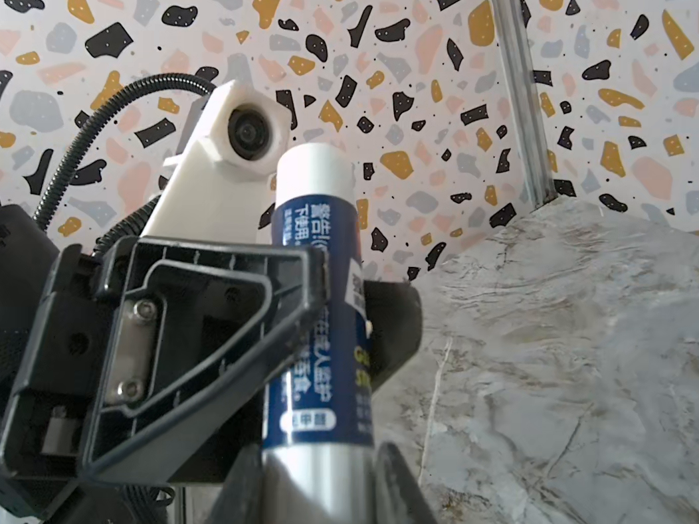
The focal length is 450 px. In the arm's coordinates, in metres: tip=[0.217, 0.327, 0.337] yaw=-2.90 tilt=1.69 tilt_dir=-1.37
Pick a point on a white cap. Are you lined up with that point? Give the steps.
White cap: at (313, 168)
Spot straight below the gripper: (314, 467)
Offset right in the picture ≈ 0.017 m
Offset up in the picture ≈ 0.051 m
Picture right, in the arm's axes = (cos(yaw), sin(yaw)) = (cos(-2.90), sin(-2.90)) = (-0.971, -0.239)
Picture up, in the arm's axes = (-sin(yaw), cos(yaw)) = (0.239, -0.971)
Move = offset right * picture right + offset up * picture up = 0.017 * (-0.971, -0.239) + 0.051 * (0.239, -0.971) = (-0.004, -0.054) m
Goal = tip + move = (0.217, 0.327) + (-0.004, -0.054) = (0.213, 0.273) m
Distance to move = sqrt((-0.004)^2 + (-0.054)^2) = 0.054 m
Lined up (within 0.02 m)? 0.054 >= 0.02, so no
